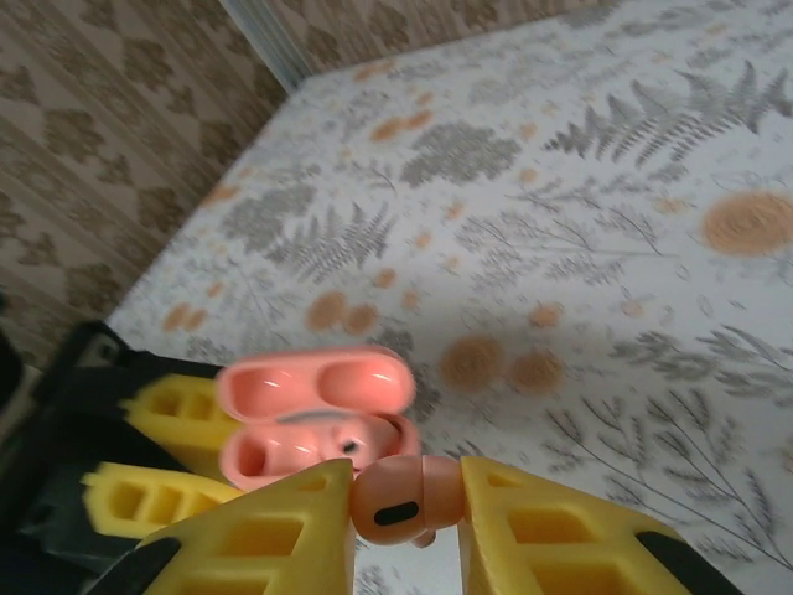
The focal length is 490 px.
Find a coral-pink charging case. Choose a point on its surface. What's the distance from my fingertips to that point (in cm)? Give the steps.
Where the fingertips would meet: pixel (406, 481), depth ≈ 9.3 cm
Coral-pink charging case: pixel (310, 408), depth ≈ 14.8 cm
Ahead = object depth - fingertip depth = 14.8 - 9.3 = 5.5 cm
Right of the fingertips ≈ -2.9 cm
Down from the fingertips ≈ -0.2 cm
Total distance = √(ahead² + right² + down²) = √(5.5² + (-2.9)² + (-0.2)²) = 6.2 cm
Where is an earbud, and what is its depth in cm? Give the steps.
Location: (405, 498)
Opposite edges: (407, 456), (407, 541)
Size in the image = 541 - 456 = 85 px
Physical size ≈ 1.4 cm
Distance = focal length × physical size / size in the image = 490 × 1.4 / 85 = 8.1 cm
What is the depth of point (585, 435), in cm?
24.1
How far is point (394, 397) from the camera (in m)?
0.144
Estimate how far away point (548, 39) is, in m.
0.480
